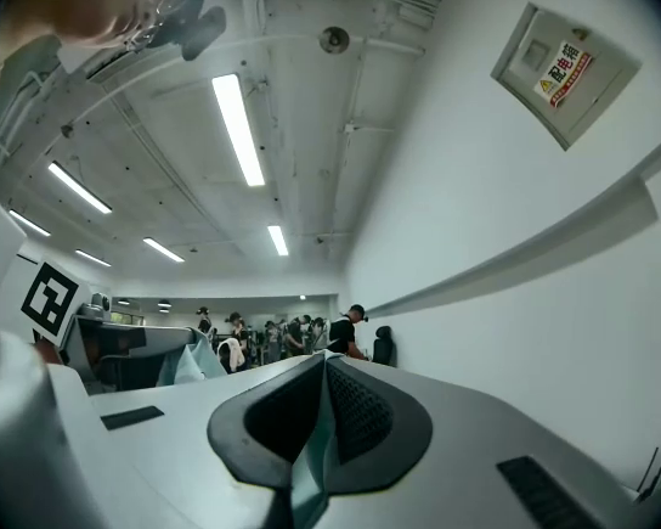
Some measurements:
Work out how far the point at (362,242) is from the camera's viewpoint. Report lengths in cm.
~298.5 centimeters.
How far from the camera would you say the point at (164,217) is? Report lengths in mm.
~3005 millimeters.
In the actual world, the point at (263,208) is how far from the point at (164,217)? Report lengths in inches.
~88.1 inches.
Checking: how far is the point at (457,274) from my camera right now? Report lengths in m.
~0.991 meters.
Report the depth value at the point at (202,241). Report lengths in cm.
~403.4 centimeters.
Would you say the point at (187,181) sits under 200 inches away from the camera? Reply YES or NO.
YES.
